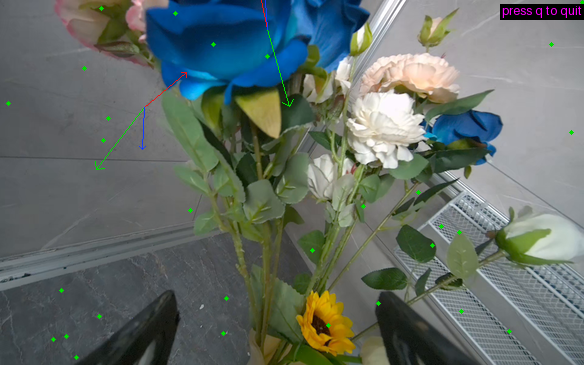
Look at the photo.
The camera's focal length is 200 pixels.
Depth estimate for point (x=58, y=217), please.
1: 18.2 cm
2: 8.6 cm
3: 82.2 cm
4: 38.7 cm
4: 38.7 cm
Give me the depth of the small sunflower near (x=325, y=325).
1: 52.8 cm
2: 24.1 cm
2: 24.1 cm
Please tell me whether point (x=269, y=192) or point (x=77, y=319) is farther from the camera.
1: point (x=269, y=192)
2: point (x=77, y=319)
2: point (x=77, y=319)
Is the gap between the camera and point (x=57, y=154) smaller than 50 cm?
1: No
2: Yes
2: Yes
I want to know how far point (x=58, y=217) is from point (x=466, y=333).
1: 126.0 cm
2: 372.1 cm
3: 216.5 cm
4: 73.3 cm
4: 73.3 cm
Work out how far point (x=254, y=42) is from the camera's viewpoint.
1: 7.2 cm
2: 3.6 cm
1: 7.2 cm
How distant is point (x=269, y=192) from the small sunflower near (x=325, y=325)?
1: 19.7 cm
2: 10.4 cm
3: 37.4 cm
1: 19.7 cm
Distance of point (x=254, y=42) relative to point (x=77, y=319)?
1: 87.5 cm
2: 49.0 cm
2: 49.0 cm
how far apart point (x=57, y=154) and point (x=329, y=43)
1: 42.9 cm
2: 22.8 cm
1: 42.9 cm
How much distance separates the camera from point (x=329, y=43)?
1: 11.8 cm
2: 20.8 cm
1: 11.8 cm
